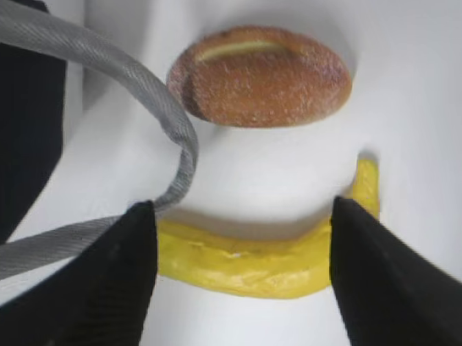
Query: What's the overall length of the bread at x=249, y=75? In meters, please. No need to be exact.
Result: 0.11 m
Query: In the real world, how wide is the bread at x=249, y=75? In meters, please. No need to be exact.
Result: 0.06 m
Query: Find the depth of the bread at x=249, y=75. In meters, please. No need to be exact.
Result: 0.24 m
